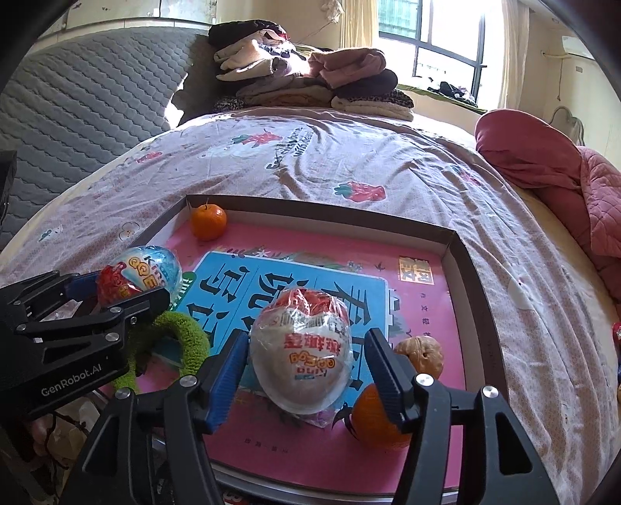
Please tell me the depth of the walnut @ (x=421, y=355) as seen from the camera. [inches] Answer in a sentence.
The camera sees the walnut @ (x=421, y=355) at a depth of 5 in.
Estimate the camera's range to the white-and-red egg @ (x=300, y=349). [inches] Answer in a sentence.
As far as I can tell, the white-and-red egg @ (x=300, y=349) is 4 in from the camera.
Depth of point (x=267, y=366) from the viewer, in inches? Answer in a sentence.
The distance from the camera to point (x=267, y=366) is 4 in.
Need to know the nearer one: point (x=203, y=144) or point (x=296, y=373). Answer in a sentence.
In this photo, of point (x=203, y=144) and point (x=296, y=373), the one closer to the camera is point (x=296, y=373).
